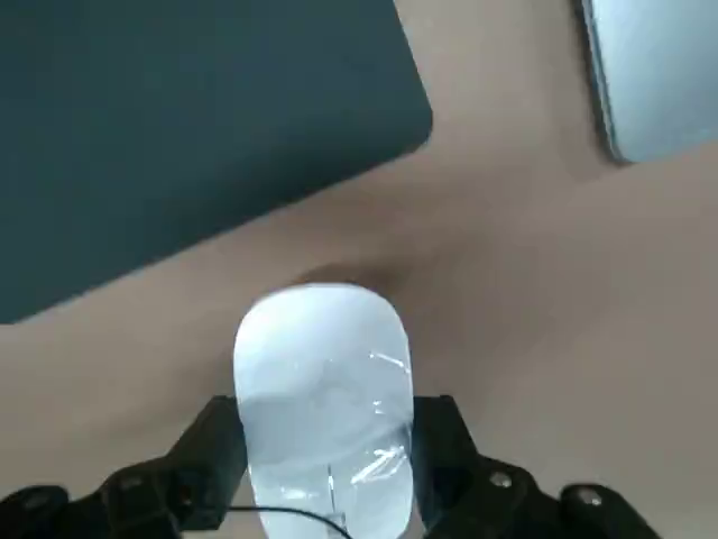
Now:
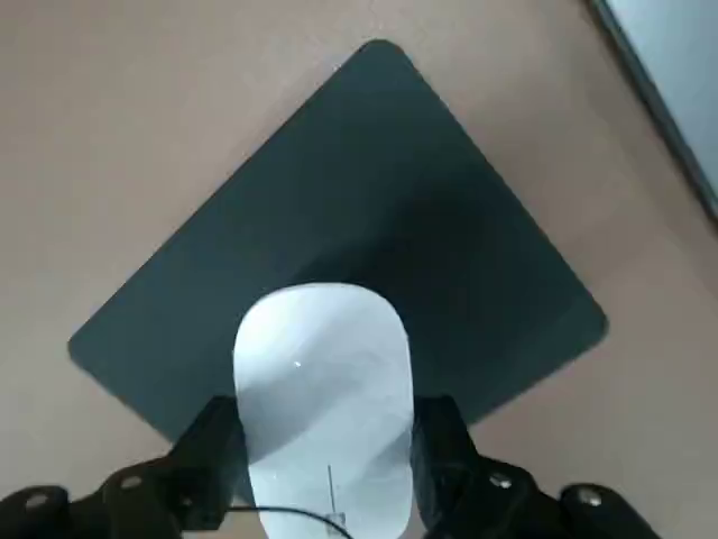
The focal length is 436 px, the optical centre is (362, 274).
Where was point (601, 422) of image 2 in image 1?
[401, 268]
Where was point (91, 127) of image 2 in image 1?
out of view
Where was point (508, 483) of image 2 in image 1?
on the gripper
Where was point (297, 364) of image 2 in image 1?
moved
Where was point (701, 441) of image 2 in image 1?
[506, 326]
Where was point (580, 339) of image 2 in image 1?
[397, 139]
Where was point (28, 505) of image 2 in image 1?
on the gripper
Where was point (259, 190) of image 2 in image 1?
out of view
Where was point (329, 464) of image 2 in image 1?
moved
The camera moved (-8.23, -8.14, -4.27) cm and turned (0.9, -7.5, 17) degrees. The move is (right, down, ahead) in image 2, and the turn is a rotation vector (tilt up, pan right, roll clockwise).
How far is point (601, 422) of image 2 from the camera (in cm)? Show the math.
Same point in image 1: (401, 268)
Lens distortion: small
With the camera's turn undone = (401, 268) rotated by (-0.9, 7.5, -17) degrees = (456, 255)
Parallax in y = 255 - 422 = -167 px
Pixels from centre = 255 - 274 = -19 px
Depth = (focal length * move down - pixels from centre * move ahead) / parallax = (436 * (-8.14) - (-19) * (-4.27)) / (-167) = (-3549.04 - 81.13) / (-167) = -3630.17 / (-167) = 21.7 cm
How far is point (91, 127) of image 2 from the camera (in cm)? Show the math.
Same point in image 1: out of view, so can't triangulate
Depth by eye ≈ 17.5 cm
